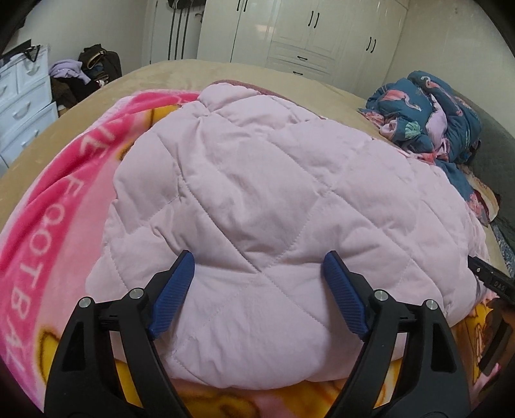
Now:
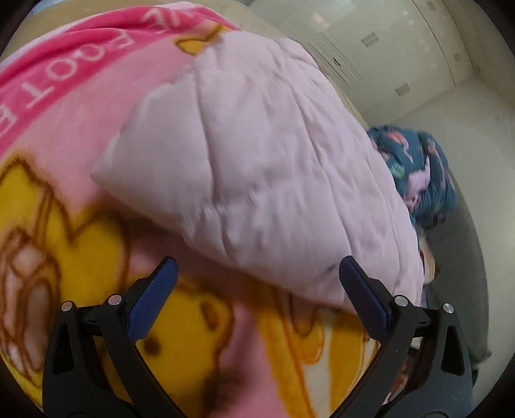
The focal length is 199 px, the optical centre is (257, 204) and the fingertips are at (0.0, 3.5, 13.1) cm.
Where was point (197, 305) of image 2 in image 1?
[217, 408]
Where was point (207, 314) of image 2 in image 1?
[228, 413]
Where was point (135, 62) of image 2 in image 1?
[92, 206]
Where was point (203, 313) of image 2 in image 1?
[225, 413]
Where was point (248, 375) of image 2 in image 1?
out of view
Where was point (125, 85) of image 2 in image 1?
[91, 237]
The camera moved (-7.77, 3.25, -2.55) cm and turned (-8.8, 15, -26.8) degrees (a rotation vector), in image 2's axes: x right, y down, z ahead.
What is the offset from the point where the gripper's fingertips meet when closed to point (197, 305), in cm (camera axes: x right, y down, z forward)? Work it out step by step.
Match in image 1: (217, 408)
Lens distortion: too large to triangulate
Estimated depth ≈ 11.6 cm
Right of the camera ≈ -4.0 cm
Down from the camera ≈ 6.7 cm
Offset = (right, down, depth) - fingertips = (-4.0, 6.7, 11.6) - (0.0, 3.5, 13.1) = (-4.0, 3.2, -1.5) cm
If I closed now, would that point be between the fingertips? no
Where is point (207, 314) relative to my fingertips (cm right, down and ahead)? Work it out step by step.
Match in image 1: (228, 413)
Lens distortion: too large to triangulate
Estimated depth ≈ 11.7 cm
Right of the camera ≈ -3.4 cm
Down from the camera ≈ 7.5 cm
Offset = (right, down, depth) - fingertips = (-3.4, 7.5, 11.7) - (0.0, 3.5, 13.1) = (-3.4, 4.0, -1.4) cm
If I closed now, would that point be between the fingertips? no
